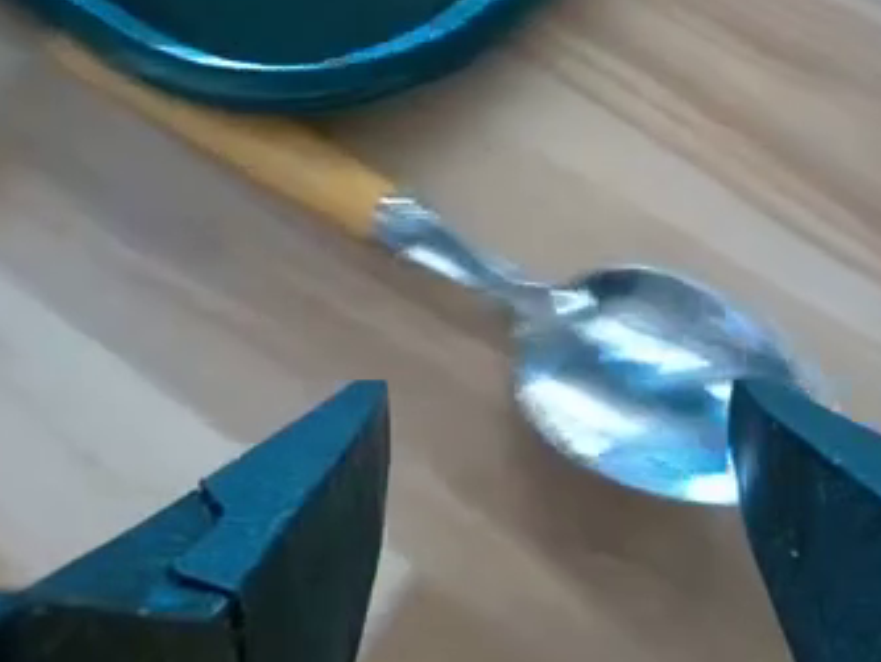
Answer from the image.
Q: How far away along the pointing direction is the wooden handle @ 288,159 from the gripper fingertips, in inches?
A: 3.8 inches or so.
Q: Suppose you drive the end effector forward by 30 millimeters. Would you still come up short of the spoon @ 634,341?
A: Yes.
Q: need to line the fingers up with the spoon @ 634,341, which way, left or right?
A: Right, I think.
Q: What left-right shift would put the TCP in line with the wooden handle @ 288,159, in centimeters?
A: Probably 5.6 centimeters left.
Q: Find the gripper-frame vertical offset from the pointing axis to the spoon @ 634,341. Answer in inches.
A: Move 0.8 inches down.
